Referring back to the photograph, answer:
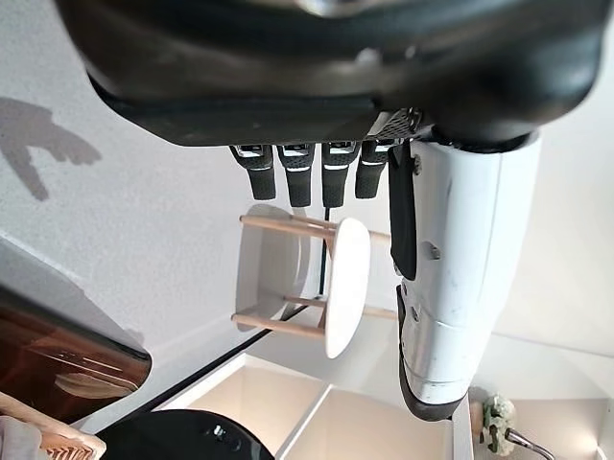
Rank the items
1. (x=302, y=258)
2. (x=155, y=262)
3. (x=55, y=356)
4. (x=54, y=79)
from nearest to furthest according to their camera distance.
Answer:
(x=55, y=356) → (x=54, y=79) → (x=155, y=262) → (x=302, y=258)

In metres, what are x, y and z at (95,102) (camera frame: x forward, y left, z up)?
(0.569, 0.402, 0.227)

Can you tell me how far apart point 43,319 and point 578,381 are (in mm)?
1489

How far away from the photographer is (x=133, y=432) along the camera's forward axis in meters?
0.40

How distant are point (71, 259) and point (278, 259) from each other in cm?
72.3

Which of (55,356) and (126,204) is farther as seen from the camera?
(126,204)

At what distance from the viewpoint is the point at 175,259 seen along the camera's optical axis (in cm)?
77.3

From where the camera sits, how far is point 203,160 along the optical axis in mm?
815

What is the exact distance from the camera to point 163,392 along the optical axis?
2.593 feet

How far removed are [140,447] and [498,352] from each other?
1.19m

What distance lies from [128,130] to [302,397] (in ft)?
2.51

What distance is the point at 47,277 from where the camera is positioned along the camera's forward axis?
1.759ft

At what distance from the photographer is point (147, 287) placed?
71.1 cm

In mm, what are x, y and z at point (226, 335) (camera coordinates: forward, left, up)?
(990, 281, -353)

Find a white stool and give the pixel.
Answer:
(332,287)

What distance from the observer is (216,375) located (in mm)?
872

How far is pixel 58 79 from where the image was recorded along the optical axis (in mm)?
517

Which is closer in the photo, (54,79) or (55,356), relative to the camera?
(55,356)
